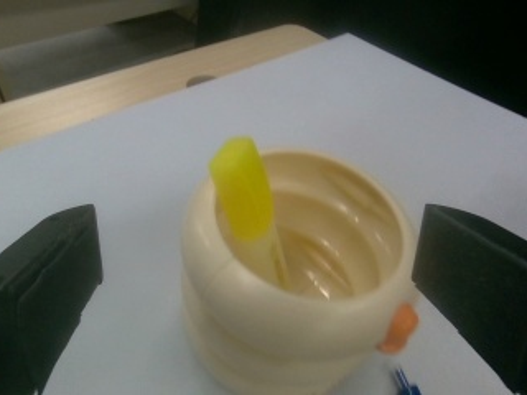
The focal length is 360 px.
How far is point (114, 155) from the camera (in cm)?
30.2
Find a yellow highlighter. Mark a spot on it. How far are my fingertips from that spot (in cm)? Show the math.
Where the fingertips would meet: pixel (251, 221), depth ≈ 11.4 cm
Yellow highlighter: pixel (239, 175), depth ≈ 13.8 cm
Ahead = object depth − fingertip depth = 13.8 − 11.4 = 2.4 cm
Right of the fingertips ≈ -0.2 cm
Down from the fingertips ≈ -1.6 cm
Total distance = √(ahead² + right² + down²) = √(2.4² + (-0.2)² + (-1.6)²) = 2.9 cm
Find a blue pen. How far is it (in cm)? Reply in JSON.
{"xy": [401, 379], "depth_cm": 19.7}
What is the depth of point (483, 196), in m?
0.312
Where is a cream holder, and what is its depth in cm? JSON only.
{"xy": [280, 341], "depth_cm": 12.5}
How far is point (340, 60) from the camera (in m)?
0.466
